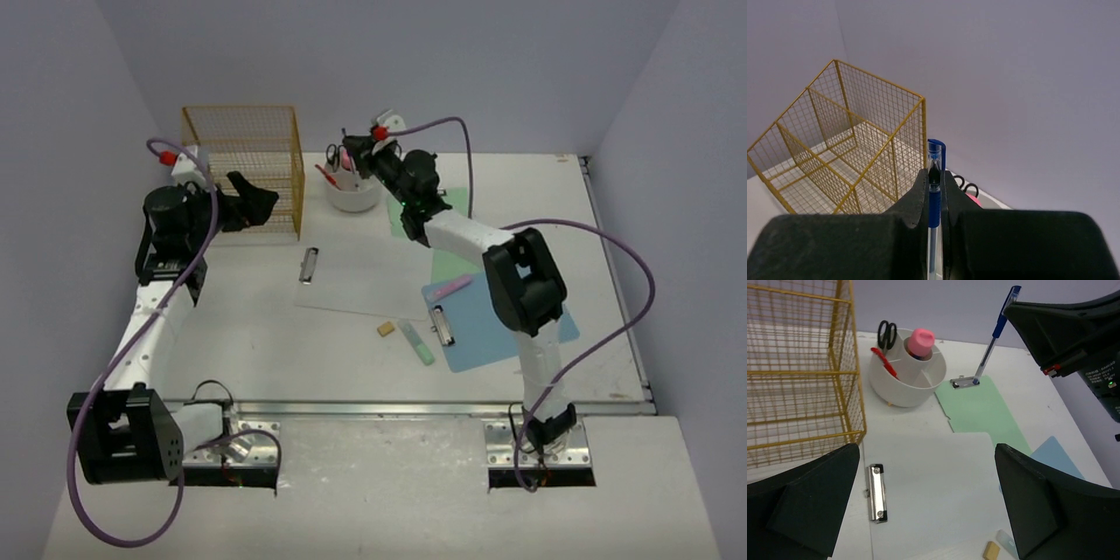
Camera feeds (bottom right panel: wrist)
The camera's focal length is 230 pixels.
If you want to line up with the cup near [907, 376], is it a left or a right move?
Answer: left
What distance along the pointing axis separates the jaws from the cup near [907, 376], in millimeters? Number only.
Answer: 270
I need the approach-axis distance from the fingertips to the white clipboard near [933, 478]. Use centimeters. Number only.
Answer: 12.0
